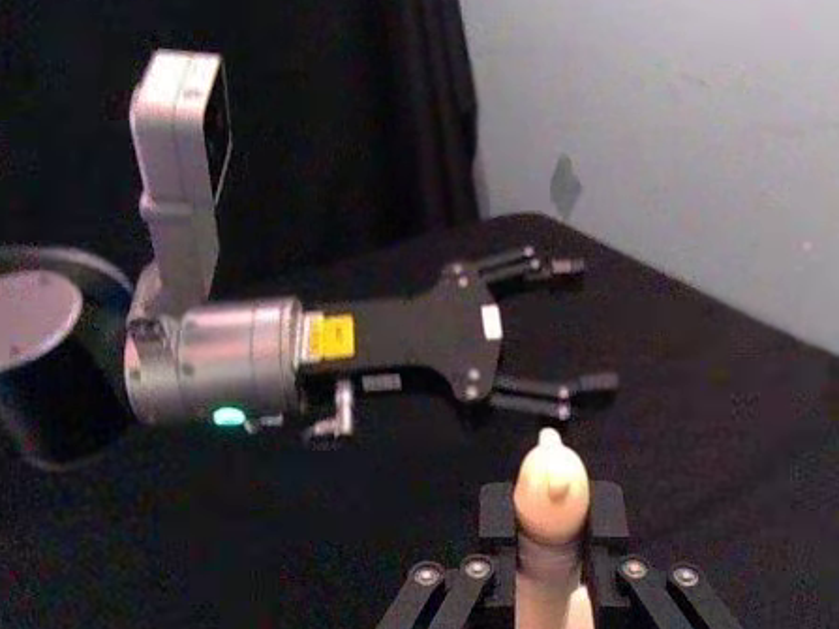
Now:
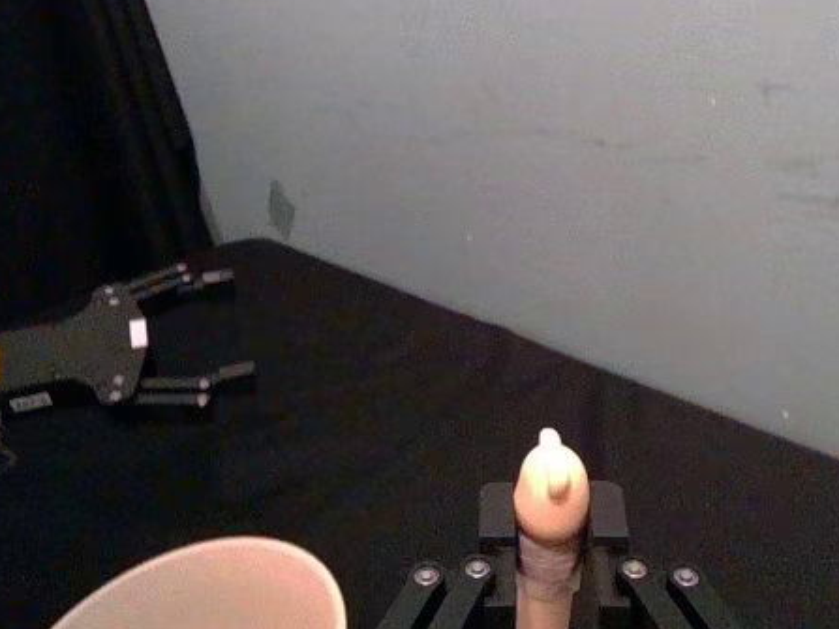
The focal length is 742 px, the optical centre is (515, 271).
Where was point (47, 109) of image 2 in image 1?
[350, 69]
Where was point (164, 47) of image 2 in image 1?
[463, 13]
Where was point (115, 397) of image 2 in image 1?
[471, 393]
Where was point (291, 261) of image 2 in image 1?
[573, 244]
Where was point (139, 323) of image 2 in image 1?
[492, 311]
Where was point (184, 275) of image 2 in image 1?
[532, 260]
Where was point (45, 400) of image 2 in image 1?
[396, 384]
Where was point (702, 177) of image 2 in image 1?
out of view
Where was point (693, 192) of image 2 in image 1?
out of view
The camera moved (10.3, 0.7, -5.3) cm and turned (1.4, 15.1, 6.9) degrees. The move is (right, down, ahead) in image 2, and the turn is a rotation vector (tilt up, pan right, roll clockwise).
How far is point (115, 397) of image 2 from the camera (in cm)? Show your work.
Same point in image 1: (471, 393)
Lens distortion: small
Corrected for the turn = (471, 393) rotated by (-1.4, -15.1, -6.9) degrees = (284, 435)
Shift in x = 284 - 115 = 169 px
Pixels from centre = 284 - 515 = -231 px
Depth = (focal length * move right - pixels from centre * move ahead) / shift = (742 * 10.3 - (-231) * (-5.3)) / 169 = (7642.6 - 1224.3) / 169 = 6418.3 / 169 = 38.0 cm
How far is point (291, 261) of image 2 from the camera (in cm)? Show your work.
Same point in image 1: (573, 244)
Lens distortion: small
Corrected for the turn = (573, 244) rotated by (-1.4, -15.1, -6.9) degrees = (374, 267)
Shift in x = 374 - 291 = 83 px
Pixels from centre = 374 - 515 = -141 px
Depth = (focal length * move right - pixels from centre * move ahead) / shift = (742 * 10.3 - (-141) * (-5.3)) / 83 = (7642.6 - 747.3) / 83 = 6895.3 / 83 = 83.1 cm
